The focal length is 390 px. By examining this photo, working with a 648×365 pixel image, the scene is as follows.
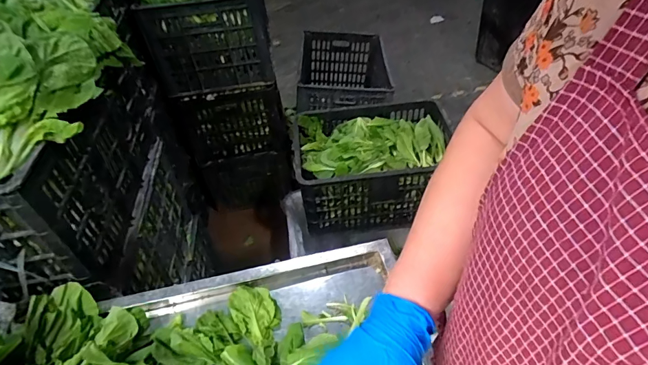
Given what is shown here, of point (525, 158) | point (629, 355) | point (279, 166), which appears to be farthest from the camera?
point (279, 166)

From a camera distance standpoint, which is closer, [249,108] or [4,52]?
[4,52]

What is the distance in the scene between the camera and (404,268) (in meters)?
0.334

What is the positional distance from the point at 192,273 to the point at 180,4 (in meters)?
0.718

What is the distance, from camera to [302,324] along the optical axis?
52.3 cm

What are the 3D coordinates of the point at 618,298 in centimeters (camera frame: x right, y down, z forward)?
(12.7, 5.0, 16.7)

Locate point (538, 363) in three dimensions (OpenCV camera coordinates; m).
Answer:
(0.122, 0.103, 0.218)

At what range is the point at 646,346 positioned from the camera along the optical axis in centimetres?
15.6

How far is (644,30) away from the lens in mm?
180

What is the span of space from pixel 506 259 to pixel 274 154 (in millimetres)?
1205

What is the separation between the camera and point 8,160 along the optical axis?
1.633 ft

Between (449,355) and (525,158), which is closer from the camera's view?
(525,158)

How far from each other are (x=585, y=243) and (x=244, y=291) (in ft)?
1.472

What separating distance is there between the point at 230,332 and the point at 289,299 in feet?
0.295

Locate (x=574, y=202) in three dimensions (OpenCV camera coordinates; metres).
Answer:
(0.128, 0.010, 0.198)

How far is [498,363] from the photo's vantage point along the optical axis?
250mm

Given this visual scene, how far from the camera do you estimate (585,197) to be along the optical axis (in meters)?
0.194

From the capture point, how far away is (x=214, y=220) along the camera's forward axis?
141.0 centimetres

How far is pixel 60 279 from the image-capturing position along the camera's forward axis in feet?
1.997

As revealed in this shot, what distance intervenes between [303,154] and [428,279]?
34.92 inches

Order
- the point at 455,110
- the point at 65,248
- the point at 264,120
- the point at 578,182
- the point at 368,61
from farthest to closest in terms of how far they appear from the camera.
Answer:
the point at 455,110 → the point at 368,61 → the point at 264,120 → the point at 65,248 → the point at 578,182

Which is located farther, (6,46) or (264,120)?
(264,120)

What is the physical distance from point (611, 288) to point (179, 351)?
18.55 inches
